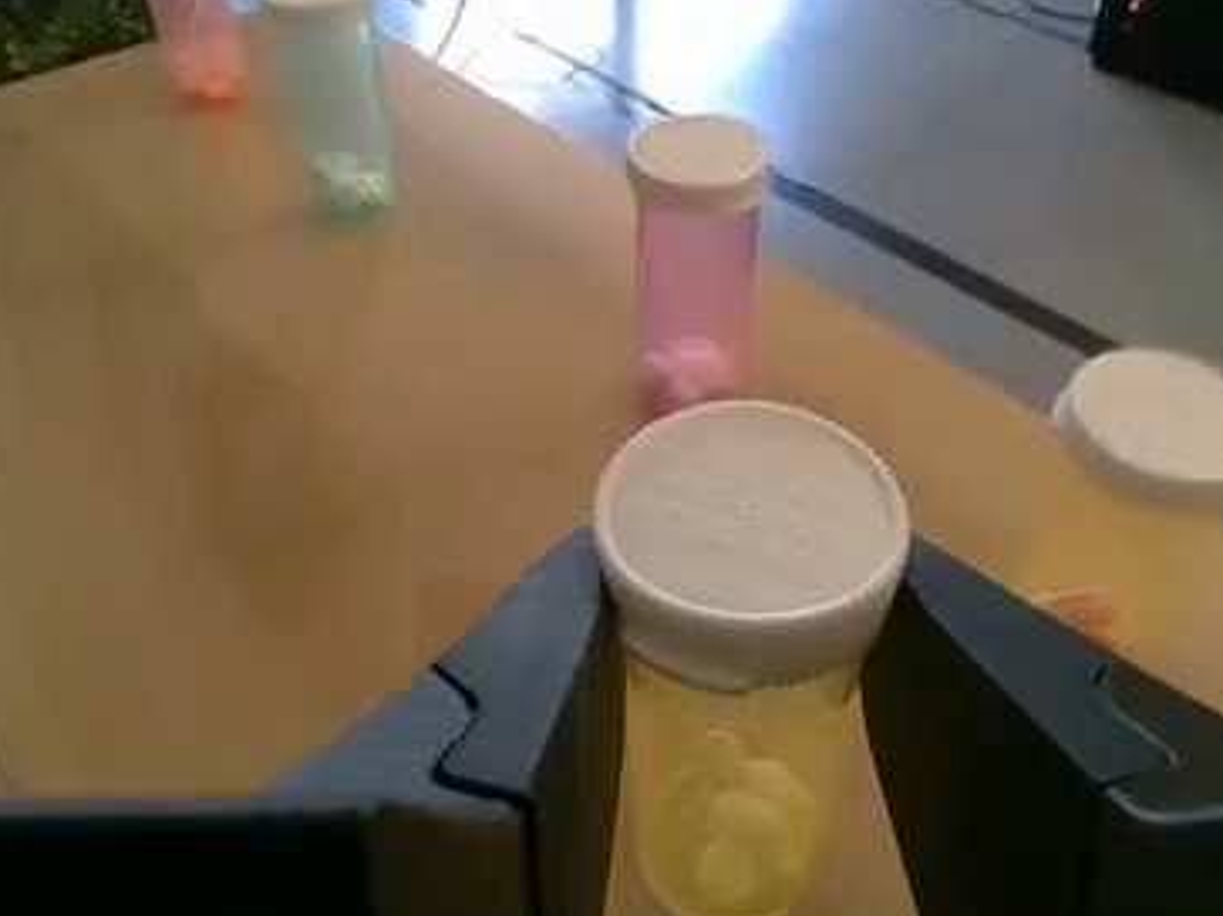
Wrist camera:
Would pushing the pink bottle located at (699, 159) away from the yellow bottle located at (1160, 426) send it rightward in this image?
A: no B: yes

A

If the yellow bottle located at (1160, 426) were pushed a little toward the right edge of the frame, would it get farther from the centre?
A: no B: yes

B

